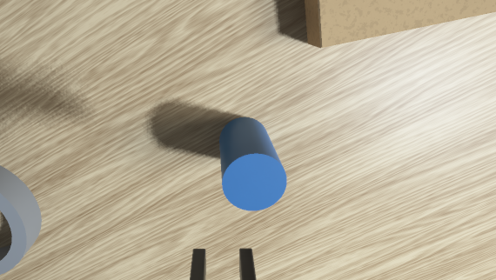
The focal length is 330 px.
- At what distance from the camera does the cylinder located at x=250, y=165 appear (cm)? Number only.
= 17.8
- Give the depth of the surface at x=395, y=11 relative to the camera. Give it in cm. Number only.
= 19.6
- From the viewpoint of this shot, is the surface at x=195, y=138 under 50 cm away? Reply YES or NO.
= YES
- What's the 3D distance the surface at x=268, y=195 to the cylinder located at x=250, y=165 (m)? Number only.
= 0.021
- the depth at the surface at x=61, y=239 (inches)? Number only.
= 10.1
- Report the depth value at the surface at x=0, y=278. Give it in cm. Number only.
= 26.5
